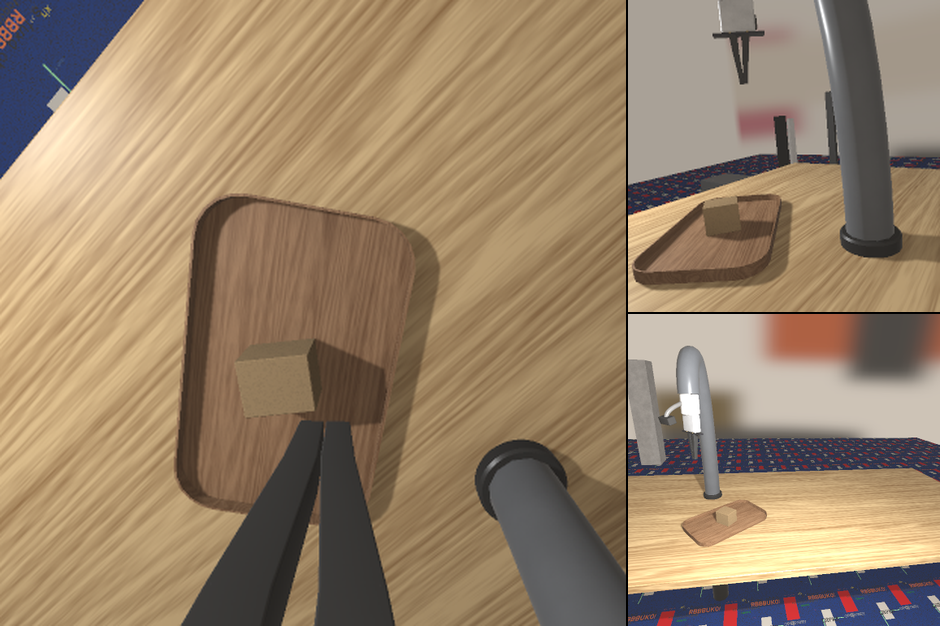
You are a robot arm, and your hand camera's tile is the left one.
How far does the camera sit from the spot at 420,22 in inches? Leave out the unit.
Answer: 14.2
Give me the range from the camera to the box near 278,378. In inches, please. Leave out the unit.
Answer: 15.1
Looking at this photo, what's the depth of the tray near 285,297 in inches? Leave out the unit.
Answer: 16.6
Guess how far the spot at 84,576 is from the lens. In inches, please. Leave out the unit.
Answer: 20.6
